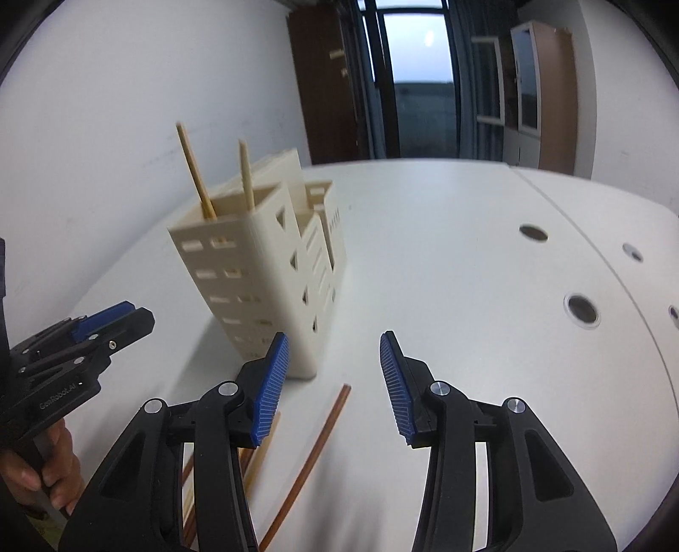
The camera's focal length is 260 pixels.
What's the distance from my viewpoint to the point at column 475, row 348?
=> 9.1 inches.
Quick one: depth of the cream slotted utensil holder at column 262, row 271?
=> 6.3 inches.
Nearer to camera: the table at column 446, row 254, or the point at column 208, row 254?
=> The point at column 208, row 254.
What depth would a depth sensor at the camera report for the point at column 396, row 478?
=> 6.0 inches.
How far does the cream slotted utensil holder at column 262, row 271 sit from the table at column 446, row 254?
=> 11.1 inches.
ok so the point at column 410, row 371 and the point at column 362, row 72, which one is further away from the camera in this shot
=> The point at column 362, row 72.
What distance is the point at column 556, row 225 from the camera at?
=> 14.6 inches.
